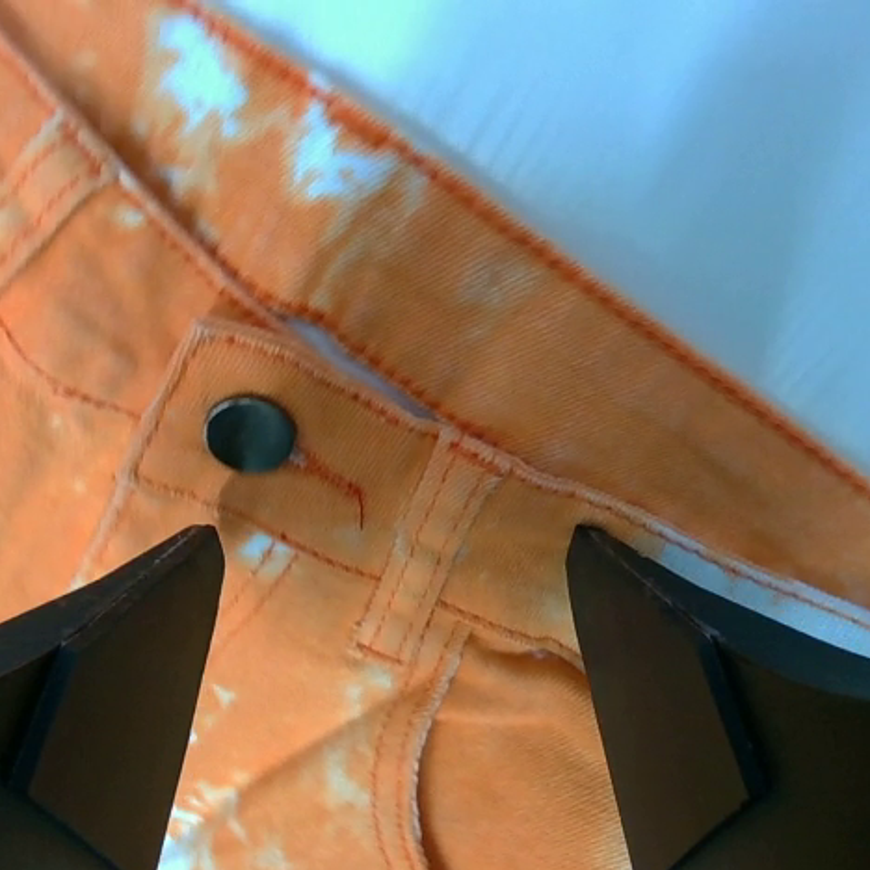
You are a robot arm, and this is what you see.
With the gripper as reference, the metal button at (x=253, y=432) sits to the left.
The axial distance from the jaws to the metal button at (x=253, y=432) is 12 mm.
